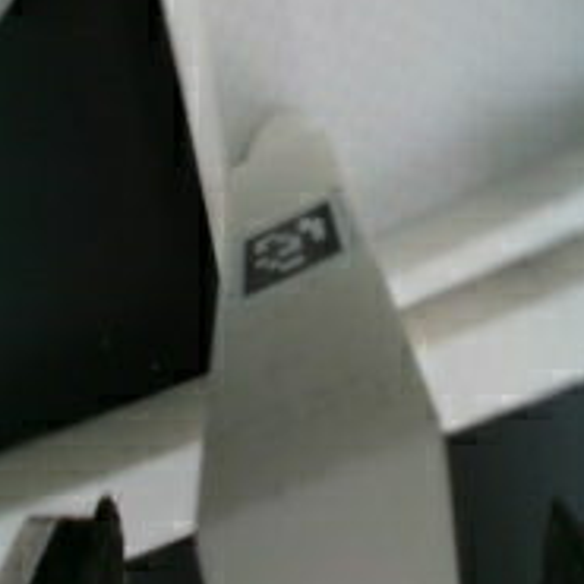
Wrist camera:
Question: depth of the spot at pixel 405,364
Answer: 69 mm.

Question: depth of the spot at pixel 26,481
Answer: 181 mm.

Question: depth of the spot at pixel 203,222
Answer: 187 mm.

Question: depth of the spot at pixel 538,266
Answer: 174 mm.

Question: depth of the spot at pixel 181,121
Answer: 179 mm.

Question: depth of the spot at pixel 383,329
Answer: 76 mm.

